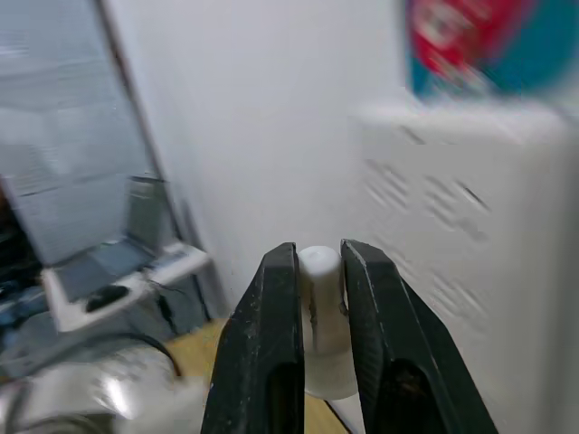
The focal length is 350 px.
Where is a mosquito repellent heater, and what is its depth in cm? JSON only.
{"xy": [322, 334], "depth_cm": 9.4}
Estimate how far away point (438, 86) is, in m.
0.126
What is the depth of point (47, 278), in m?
1.001
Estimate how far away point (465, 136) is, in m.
0.117
